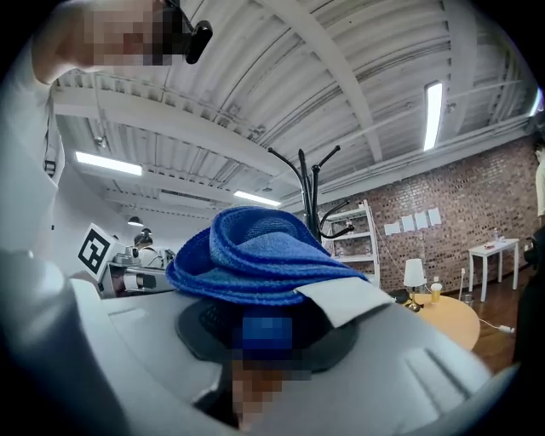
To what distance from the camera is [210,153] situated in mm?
1975

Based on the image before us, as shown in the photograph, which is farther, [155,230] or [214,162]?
[155,230]

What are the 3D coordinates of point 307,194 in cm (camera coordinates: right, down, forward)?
(13.4, -7.2, 45.9)

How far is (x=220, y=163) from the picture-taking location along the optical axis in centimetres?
225.6

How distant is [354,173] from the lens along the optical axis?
207.8 cm

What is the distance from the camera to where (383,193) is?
79.19 inches

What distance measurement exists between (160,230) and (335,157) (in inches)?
278.57

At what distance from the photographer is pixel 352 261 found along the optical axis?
2260 millimetres

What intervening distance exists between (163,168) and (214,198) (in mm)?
1386

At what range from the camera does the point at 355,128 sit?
150.9cm

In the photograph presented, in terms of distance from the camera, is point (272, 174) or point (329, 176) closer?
point (272, 174)

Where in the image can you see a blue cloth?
(255, 255)

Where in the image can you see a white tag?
[341, 298]

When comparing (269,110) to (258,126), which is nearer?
(269,110)

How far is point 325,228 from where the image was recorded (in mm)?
2756

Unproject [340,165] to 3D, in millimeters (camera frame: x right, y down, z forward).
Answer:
(1465, -1033, 2458)

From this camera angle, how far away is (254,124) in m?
1.527

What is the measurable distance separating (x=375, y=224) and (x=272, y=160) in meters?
2.237

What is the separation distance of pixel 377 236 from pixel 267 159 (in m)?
2.426
